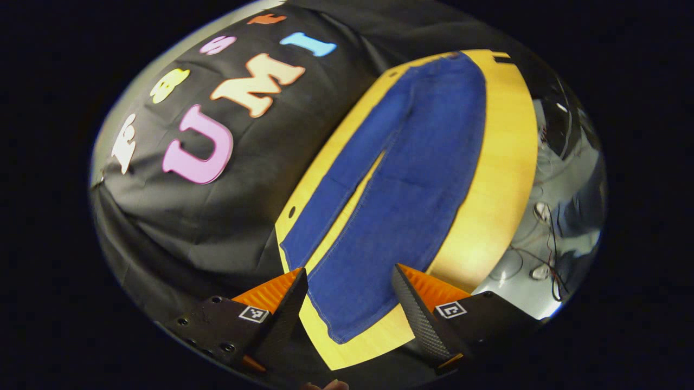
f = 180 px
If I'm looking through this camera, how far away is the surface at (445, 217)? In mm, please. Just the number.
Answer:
186
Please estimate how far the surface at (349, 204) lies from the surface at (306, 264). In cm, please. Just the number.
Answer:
19.5
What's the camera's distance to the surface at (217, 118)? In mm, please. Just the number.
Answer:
438
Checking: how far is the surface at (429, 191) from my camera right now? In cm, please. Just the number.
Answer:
22.4
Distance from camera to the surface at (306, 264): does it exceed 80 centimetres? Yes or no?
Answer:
No
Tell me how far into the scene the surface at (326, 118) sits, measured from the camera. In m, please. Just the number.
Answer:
0.657
